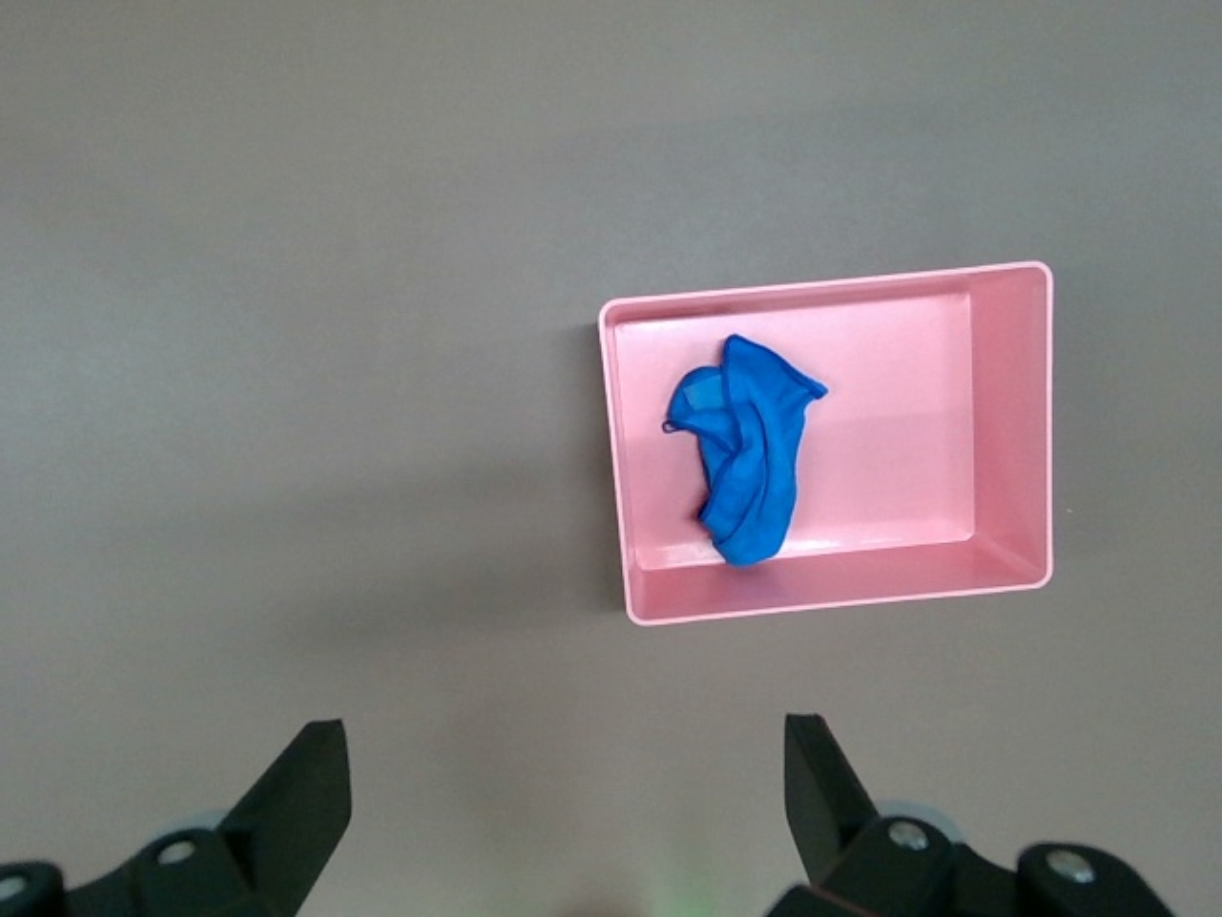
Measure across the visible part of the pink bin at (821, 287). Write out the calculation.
Physical span ≈ 33.4 cm
Opposite edges: (614, 464), (1052, 424)
Apparent span = √((1052 − 614)² + (464 − 424)²) = 440 px
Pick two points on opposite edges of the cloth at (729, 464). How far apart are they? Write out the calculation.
Physical span ≈ 16.1 cm
Opposite edges: (710, 533), (763, 345)
Apparent span = √((763 − 710)² + (533 − 345)²) = 195 px
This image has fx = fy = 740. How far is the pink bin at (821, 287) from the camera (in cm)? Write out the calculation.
Distance from the camera = focal length × physical span / apparent span = 740 × 33.4 / 440 = 56.2 cm
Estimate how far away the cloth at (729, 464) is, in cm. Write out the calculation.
Distance from the camera = focal length × physical span / apparent span = 740 × 16.1 / 195 = 61.1 cm
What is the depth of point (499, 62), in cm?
57.9
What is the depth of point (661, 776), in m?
0.681
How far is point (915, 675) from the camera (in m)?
0.664
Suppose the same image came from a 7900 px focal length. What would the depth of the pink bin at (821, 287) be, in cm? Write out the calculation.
Distance from the camera = focal length × physical span / apparent span = 7900 × 33.4 / 440 = 599.7 cm
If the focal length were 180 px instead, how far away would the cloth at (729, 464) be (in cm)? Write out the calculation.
Distance from the camera = focal length × physical span / apparent span = 180 × 16.1 / 195 = 14.9 cm
